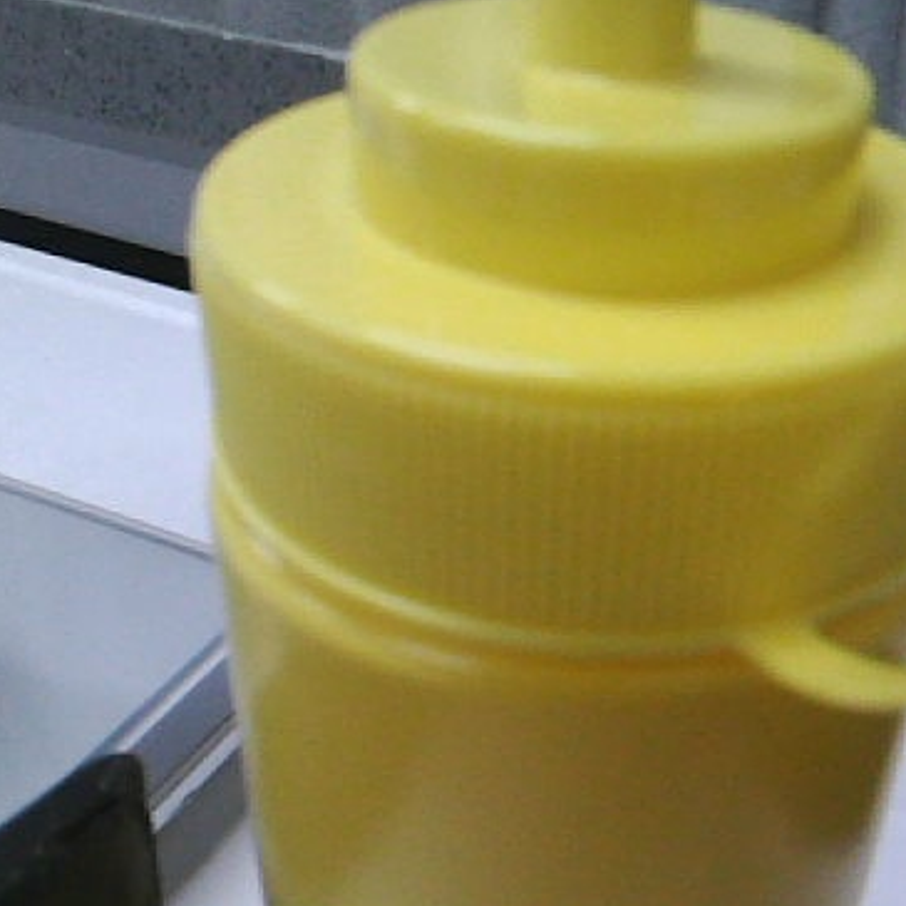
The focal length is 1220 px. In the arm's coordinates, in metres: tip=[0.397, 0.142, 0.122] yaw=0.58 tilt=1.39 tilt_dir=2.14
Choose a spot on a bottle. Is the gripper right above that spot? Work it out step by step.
Bottle: at (584, 564)
Spot straight below the gripper: (604, 843)
Error right in the image ~ -0.004 m
Error up in the image ~ -0.020 m, ignoring height (the point only appears above the landing spot because of the viewpoint)
Image right, in the arm's axes = (cos(yaw), sin(yaw)) = (cos(0.58), sin(0.58)) = (0.836, 0.548)
Image up, in the arm's axes = (-sin(yaw), cos(yaw)) = (-0.548, 0.836)
Move = error right * image right + error up * image up = -0.004 * (0.836, 0.548) + (-0.020) * (-0.548, 0.836) = (0.008, -0.019) m
Target = tip + move = (0.397, 0.142) + (0.008, -0.019) = (0.405, 0.123) m
Length of the move = sqrt(0.008**2 + (-0.019)**2) = 0.021 m
Lined up (within 0.02 m)? 0.021 >= 0.02, so no
